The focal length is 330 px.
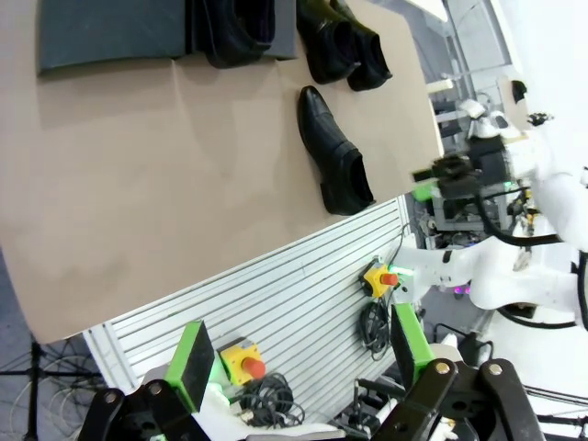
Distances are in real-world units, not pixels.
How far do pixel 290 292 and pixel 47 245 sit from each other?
1.875 ft

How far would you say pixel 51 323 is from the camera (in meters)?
0.355

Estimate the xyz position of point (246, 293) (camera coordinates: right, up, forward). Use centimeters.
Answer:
(-11.2, -15.1, 72.8)

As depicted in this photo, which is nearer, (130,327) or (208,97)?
(208,97)

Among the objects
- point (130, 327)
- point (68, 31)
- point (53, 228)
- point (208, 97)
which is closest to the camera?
point (68, 31)

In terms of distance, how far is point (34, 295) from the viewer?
0.341 meters

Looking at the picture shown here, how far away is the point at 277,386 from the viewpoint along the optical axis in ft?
2.484

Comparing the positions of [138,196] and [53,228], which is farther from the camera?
[138,196]

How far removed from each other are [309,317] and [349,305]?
16.4cm

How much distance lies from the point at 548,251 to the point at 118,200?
2848 mm

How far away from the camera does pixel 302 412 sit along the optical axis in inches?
31.38

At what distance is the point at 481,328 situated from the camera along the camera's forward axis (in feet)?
11.038

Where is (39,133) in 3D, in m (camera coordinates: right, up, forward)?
(-0.349, 0.125, 0.344)

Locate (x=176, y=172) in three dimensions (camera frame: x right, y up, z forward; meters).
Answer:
(-0.184, 0.082, 0.486)

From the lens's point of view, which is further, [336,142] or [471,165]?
[336,142]

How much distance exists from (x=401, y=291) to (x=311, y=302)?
14.33 inches

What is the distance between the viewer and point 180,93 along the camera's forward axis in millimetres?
485

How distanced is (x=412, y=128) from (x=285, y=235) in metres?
0.594

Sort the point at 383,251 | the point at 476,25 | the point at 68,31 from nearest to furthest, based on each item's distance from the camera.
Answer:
1. the point at 68,31
2. the point at 383,251
3. the point at 476,25

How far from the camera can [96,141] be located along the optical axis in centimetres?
40.2

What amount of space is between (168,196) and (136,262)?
0.110 m

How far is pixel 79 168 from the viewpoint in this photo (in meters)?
0.387

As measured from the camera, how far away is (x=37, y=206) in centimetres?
34.8
